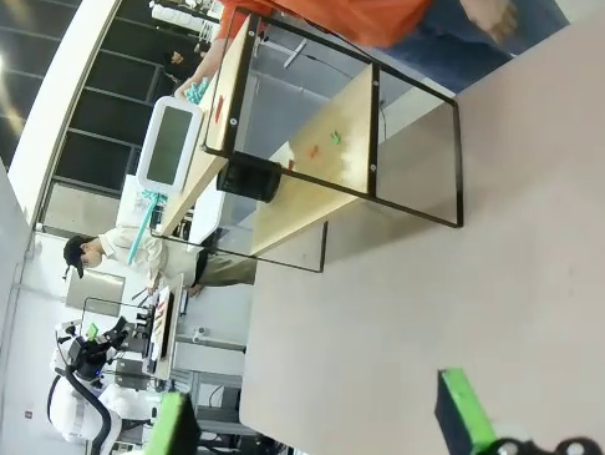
Which object lies further away from the lens, the spot at pixel [570, 333] or the spot at pixel [332, 104]? Answer: spot at pixel [332, 104]
What's the as-the-crow-flies distance from the spot at pixel [415, 141] to the spot at pixel [76, 21], in cm? Answer: 627.7
depth from camera for the spot at pixel [415, 141]
Answer in cm. Answer: 73.6
The spot at pixel [384, 451] is how far from the camera, in cm? Answer: 60.7
If I'm looking through this camera, how far away is the spot at pixel [0, 121], in cm? Answer: 476.4
Is the separation between the spot at pixel [248, 408] and the camera under 90 centimetres? Answer: Nope
How far apart, point to point, are the spot at pixel [384, 451] and the spot at pixel [570, 333], in cm? Answer: 34.9
How far off is the spot at pixel [248, 408] from the spot at pixel [0, 121], in cm? Answer: 557.6
